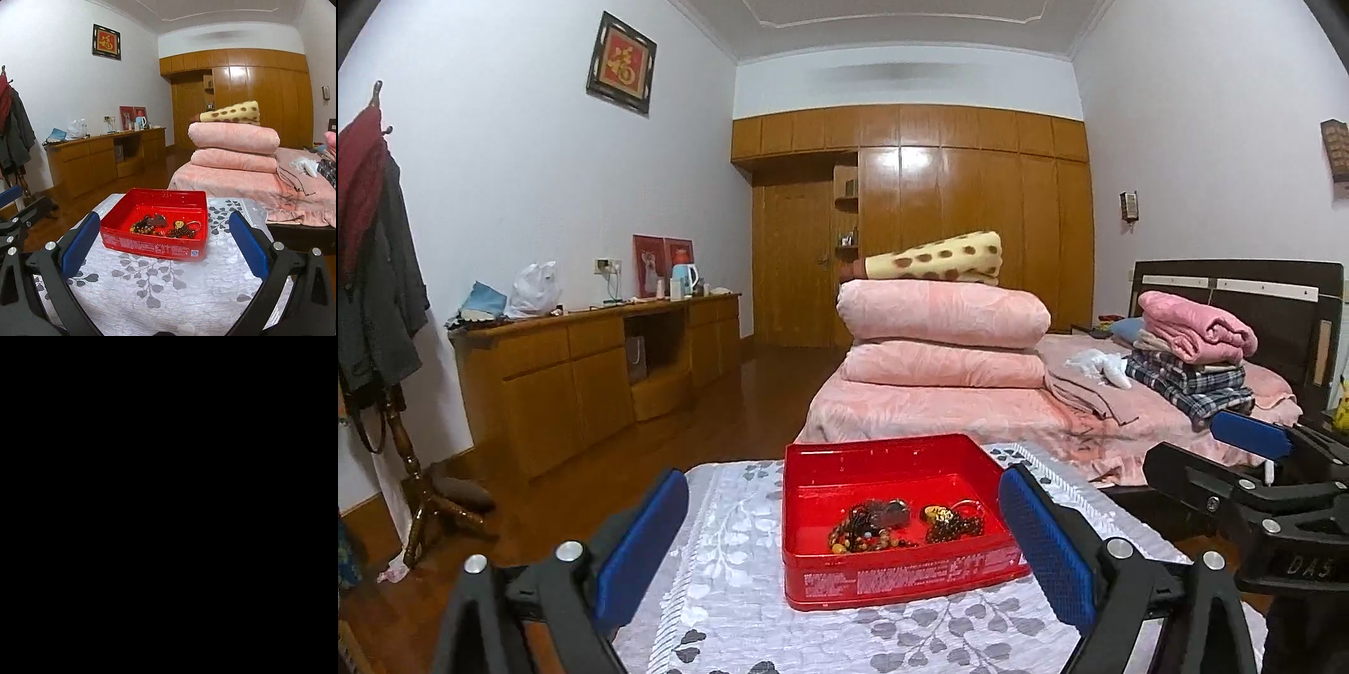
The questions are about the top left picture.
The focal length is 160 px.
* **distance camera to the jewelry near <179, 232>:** 37.9 centimetres
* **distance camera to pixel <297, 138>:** 243.5 centimetres
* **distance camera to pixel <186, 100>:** 390.6 centimetres
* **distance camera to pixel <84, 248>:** 8.0 centimetres
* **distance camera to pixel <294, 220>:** 65.6 centimetres
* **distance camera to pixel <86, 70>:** 181.3 centimetres
